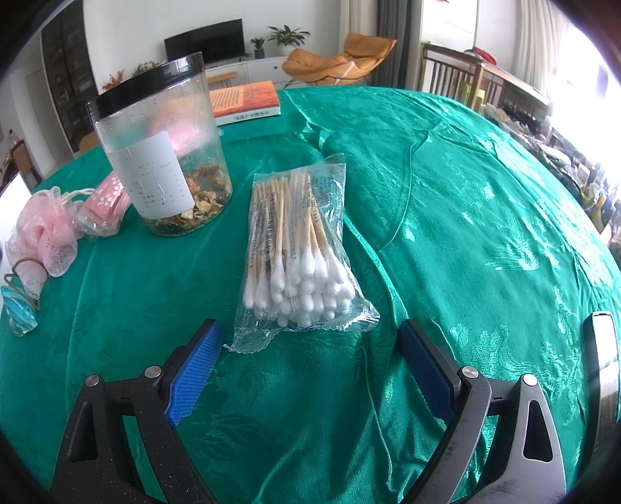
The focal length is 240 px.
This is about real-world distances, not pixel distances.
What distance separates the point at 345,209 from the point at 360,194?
2.1 cm

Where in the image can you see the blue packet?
(19,310)

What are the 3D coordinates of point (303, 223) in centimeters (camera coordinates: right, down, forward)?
(-0.1, -1.7, 11.6)

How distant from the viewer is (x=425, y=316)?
112mm

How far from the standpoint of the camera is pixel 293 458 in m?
0.074

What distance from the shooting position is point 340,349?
0.343 ft

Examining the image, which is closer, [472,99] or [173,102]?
[173,102]

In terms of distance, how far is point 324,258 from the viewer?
0.340 ft

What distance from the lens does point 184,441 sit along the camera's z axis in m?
0.076

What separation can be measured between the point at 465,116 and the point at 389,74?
2040mm

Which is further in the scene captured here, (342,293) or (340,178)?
(340,178)

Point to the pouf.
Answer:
(43, 233)

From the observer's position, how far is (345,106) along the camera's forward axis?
304 mm

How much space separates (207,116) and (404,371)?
0.177 metres

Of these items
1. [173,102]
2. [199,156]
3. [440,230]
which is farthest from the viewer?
[440,230]

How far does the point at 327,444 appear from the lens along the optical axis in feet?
0.256

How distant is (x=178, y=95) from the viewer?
0.092 meters

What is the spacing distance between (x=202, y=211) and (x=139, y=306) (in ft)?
0.252

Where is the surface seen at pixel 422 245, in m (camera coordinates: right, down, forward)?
(0.074, -0.007, 0.141)
